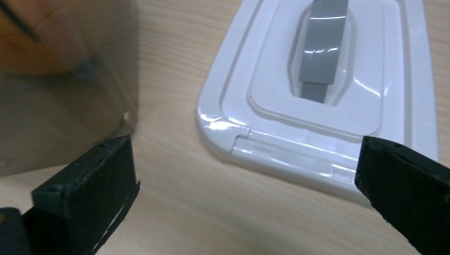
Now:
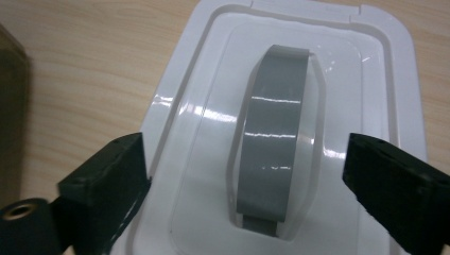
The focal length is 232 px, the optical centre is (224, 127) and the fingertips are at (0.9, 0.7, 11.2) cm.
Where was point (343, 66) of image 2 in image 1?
[369, 12]
